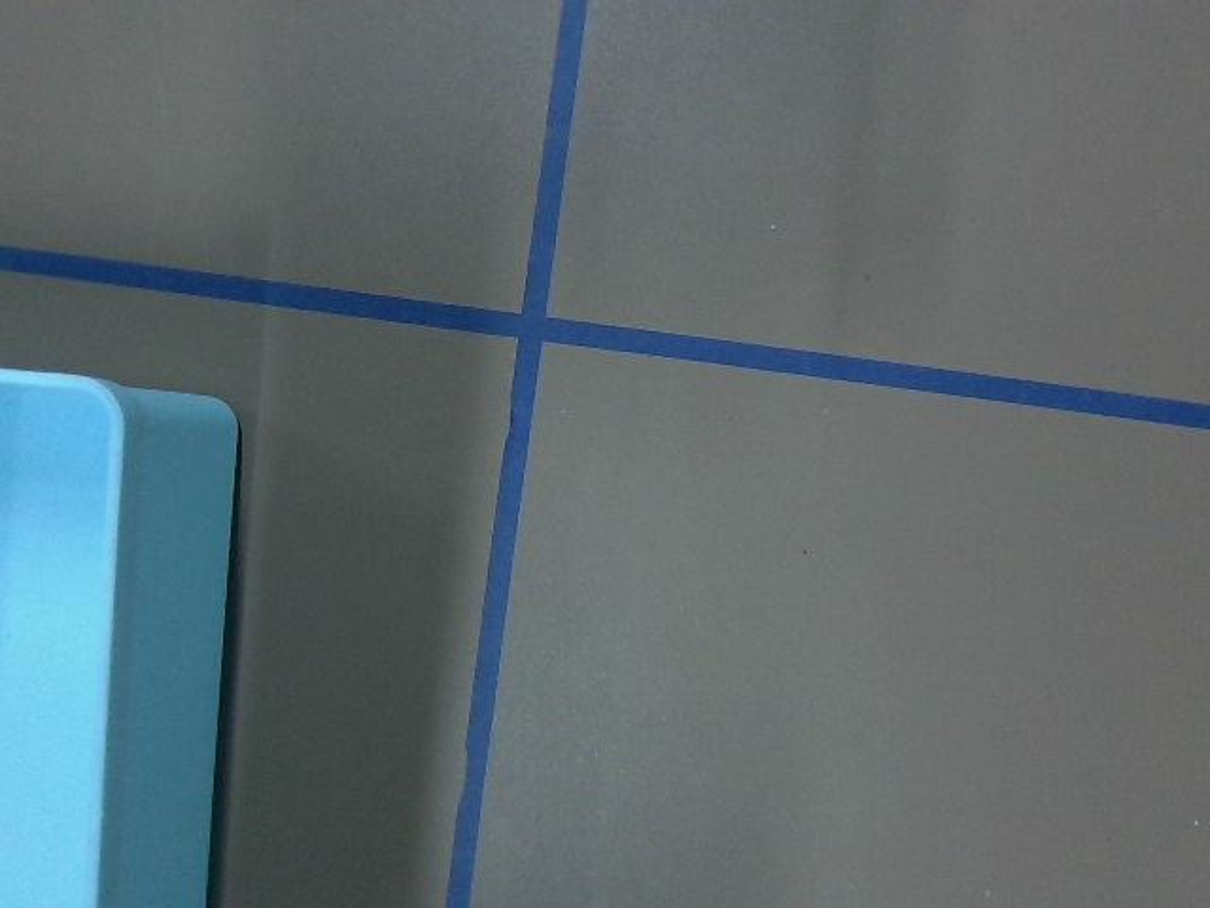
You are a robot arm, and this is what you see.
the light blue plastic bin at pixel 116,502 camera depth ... 265 mm
